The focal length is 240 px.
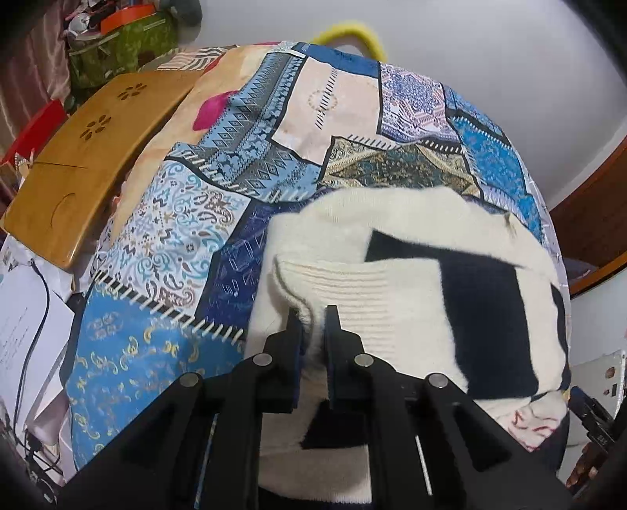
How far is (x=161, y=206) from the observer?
0.620ft

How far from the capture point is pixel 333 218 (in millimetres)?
183

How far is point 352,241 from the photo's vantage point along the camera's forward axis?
0.167 metres

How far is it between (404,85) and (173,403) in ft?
1.973

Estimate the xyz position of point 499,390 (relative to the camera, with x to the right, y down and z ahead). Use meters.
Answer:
(0.138, 0.101, 0.116)

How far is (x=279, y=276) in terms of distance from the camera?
141mm

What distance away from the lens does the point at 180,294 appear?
0.178 m

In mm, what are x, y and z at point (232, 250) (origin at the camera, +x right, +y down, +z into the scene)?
(-71, -2, 200)

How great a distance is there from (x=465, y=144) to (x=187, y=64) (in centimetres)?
75.0

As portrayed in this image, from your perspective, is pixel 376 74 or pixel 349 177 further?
pixel 376 74

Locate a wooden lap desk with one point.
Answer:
(78, 157)

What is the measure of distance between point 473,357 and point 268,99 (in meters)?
0.430

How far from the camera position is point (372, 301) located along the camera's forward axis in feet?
0.450

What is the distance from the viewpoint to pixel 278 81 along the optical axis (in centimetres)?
35.4

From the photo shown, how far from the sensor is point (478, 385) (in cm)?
11.8

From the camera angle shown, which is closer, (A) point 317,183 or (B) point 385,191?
(B) point 385,191

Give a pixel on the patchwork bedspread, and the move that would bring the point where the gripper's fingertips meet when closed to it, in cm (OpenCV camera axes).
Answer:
(235,157), offset (-9.3, -14.8, 13.0)

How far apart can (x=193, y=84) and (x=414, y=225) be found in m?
0.521

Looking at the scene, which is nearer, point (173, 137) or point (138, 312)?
point (138, 312)
